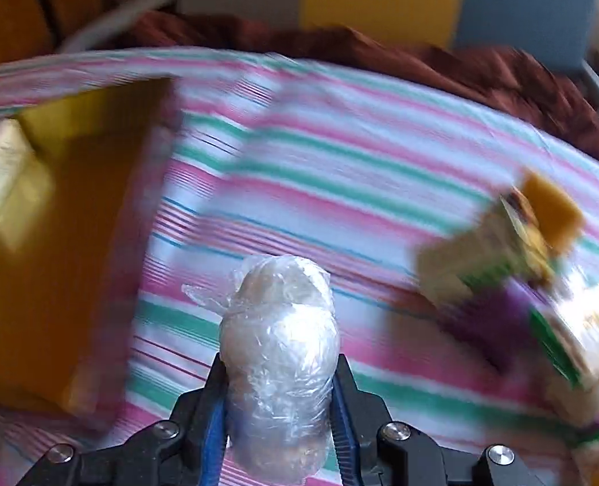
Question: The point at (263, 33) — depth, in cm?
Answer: 44.8 cm

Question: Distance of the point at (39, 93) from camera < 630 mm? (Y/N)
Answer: Y

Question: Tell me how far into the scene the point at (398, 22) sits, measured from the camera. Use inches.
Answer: 28.1 in

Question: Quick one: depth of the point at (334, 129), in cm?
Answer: 30.2 cm

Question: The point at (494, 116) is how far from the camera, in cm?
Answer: 34.8 cm

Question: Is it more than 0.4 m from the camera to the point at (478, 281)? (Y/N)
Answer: N

